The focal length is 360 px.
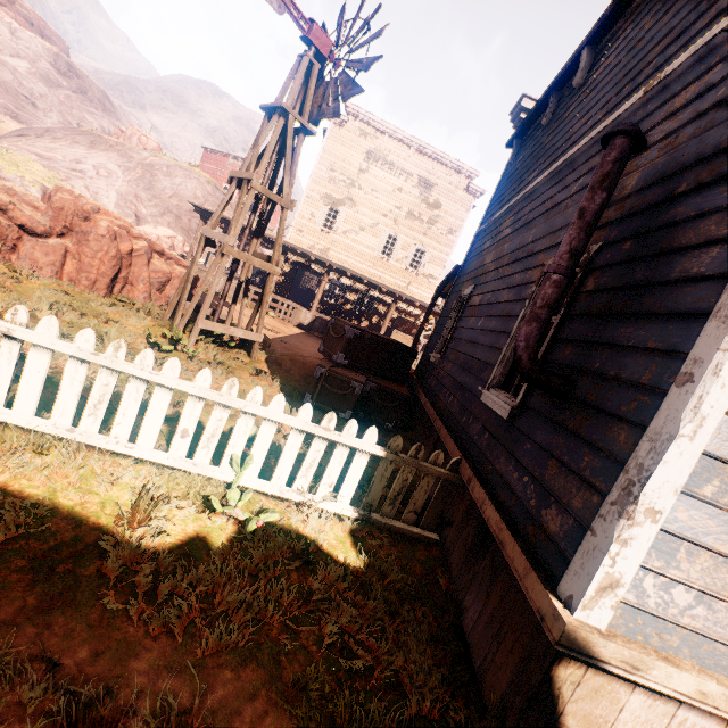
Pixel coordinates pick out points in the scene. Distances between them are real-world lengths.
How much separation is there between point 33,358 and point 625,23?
794 cm

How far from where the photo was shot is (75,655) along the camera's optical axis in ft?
5.98

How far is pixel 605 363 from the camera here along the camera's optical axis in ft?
8.00

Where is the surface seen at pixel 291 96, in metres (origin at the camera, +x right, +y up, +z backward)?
(-1.52, 5.64, -7.66)

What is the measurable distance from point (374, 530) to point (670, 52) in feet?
17.6

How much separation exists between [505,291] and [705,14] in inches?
116

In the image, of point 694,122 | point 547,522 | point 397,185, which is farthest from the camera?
point 397,185

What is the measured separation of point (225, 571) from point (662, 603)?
8.55ft

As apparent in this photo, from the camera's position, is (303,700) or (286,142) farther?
(286,142)

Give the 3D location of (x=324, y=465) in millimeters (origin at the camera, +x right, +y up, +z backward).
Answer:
(-526, -1363, -4875)

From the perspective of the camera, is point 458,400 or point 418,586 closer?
point 418,586

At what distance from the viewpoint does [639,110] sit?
3443 mm

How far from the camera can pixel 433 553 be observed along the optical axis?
385 centimetres

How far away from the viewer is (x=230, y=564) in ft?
8.51

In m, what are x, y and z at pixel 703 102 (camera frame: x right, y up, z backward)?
(2.39, 1.84, -2.56)

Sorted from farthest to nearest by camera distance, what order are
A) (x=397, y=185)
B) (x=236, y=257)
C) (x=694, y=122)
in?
(x=397, y=185) → (x=236, y=257) → (x=694, y=122)

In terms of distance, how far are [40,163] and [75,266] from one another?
28354 millimetres

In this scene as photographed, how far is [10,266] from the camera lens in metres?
7.71

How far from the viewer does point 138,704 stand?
157 cm

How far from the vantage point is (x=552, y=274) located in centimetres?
261

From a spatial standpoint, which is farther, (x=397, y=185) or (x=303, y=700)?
(x=397, y=185)

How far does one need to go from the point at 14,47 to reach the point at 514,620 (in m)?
80.2

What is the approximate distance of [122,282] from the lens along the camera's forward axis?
9.09 metres
